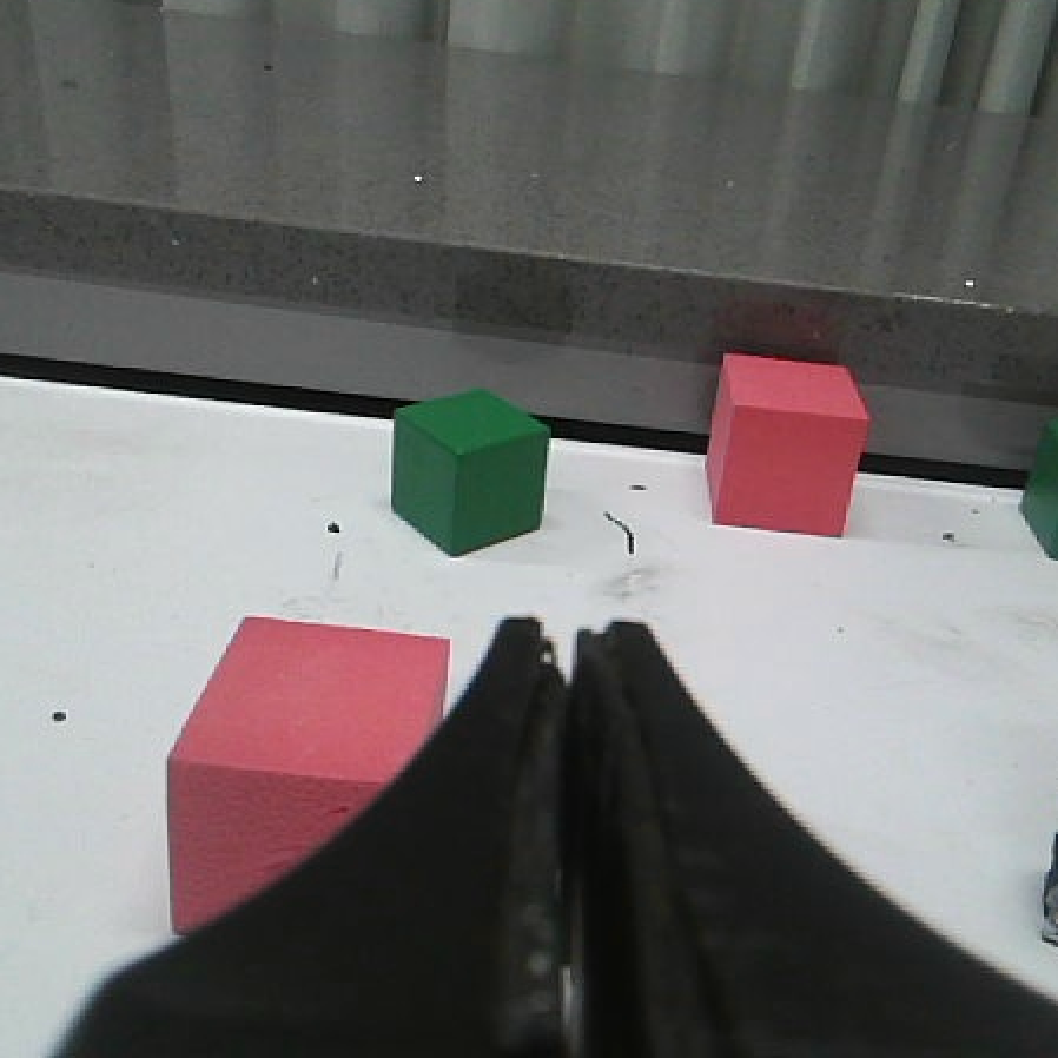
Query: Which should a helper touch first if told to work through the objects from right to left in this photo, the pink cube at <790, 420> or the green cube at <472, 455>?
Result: The pink cube
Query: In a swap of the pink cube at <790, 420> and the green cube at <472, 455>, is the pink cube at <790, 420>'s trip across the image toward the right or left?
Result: Left
